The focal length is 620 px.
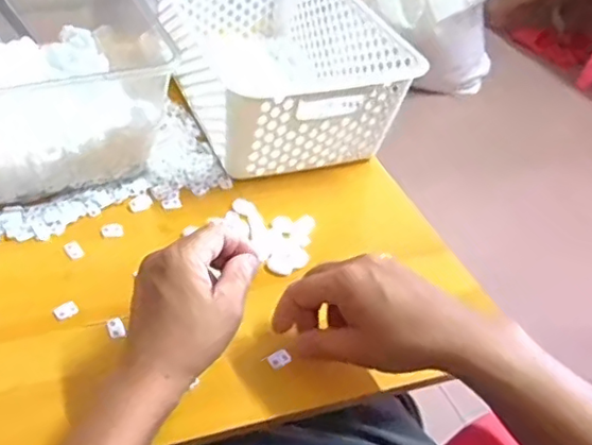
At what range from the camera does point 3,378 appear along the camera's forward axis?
0.434 meters

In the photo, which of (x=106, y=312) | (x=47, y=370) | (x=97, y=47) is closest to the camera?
(x=47, y=370)

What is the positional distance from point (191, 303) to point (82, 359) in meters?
0.134

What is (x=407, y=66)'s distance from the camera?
0.661 meters

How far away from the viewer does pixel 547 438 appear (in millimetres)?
400

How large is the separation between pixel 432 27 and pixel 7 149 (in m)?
1.371

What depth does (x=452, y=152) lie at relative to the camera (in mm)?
1872

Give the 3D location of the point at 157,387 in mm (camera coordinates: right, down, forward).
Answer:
(-87, 104, 370)

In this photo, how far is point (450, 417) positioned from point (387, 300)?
220mm

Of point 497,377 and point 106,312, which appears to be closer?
point 497,377

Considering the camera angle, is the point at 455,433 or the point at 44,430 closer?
the point at 44,430

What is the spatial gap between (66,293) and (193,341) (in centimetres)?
17.5

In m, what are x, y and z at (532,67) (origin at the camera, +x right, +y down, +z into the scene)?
(0.620, -0.414, 1.931)

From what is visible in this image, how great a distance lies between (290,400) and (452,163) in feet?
4.847

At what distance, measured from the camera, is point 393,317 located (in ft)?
1.393

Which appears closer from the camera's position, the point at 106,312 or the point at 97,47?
the point at 106,312

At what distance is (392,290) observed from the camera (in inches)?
16.94

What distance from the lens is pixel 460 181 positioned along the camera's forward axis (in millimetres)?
1846

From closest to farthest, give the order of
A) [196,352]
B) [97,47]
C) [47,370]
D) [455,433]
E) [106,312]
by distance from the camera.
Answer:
[196,352]
[47,370]
[106,312]
[455,433]
[97,47]

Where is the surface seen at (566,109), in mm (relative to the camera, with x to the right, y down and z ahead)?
(689, -286, 1874)

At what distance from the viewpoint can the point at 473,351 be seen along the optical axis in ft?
1.354

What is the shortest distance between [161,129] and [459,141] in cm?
132.7

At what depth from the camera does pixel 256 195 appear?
0.667 metres
